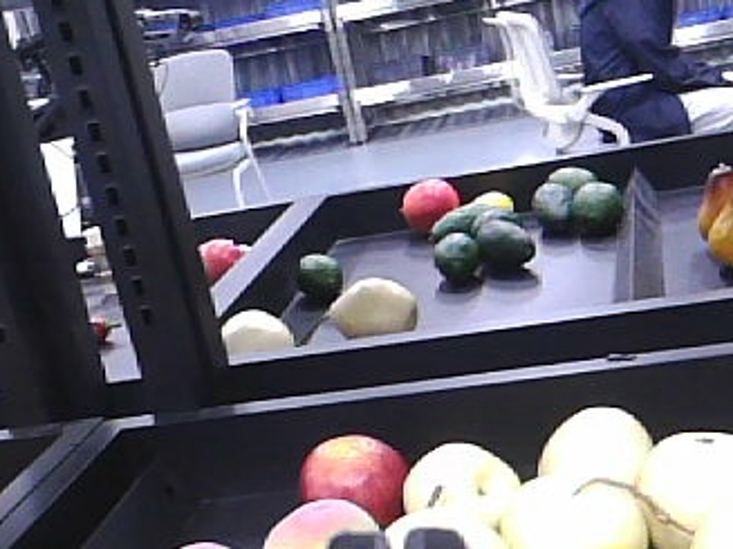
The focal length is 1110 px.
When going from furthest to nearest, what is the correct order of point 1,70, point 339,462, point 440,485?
point 1,70 > point 339,462 > point 440,485

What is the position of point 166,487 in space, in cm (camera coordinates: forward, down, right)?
(87.6, 17.0, -15.9)

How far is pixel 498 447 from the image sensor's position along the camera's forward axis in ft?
2.721

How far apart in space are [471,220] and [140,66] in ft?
2.094

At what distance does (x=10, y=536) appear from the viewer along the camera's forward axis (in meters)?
0.721

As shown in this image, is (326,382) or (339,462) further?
(326,382)

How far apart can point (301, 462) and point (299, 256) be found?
611 millimetres

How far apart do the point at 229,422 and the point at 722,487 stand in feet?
1.289

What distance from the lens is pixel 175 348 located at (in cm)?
89.3

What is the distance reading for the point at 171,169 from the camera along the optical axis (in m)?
0.912

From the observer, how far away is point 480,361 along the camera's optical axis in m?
0.924

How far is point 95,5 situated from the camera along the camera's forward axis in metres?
0.836

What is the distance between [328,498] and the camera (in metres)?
0.728

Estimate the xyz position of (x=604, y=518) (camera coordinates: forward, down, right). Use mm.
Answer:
(615, 138, 133)

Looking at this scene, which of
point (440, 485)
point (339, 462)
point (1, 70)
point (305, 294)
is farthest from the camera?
point (305, 294)

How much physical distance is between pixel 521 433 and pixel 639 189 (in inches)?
28.38

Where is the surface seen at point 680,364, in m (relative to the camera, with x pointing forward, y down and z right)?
(0.787, 0.064, 0.224)

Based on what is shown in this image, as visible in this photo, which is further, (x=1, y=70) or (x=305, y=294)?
(x=305, y=294)

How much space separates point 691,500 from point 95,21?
1.766 feet

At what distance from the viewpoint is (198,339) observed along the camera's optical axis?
915 mm

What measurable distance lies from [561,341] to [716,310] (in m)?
0.124

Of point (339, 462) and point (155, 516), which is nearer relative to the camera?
point (339, 462)

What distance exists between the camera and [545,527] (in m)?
0.617
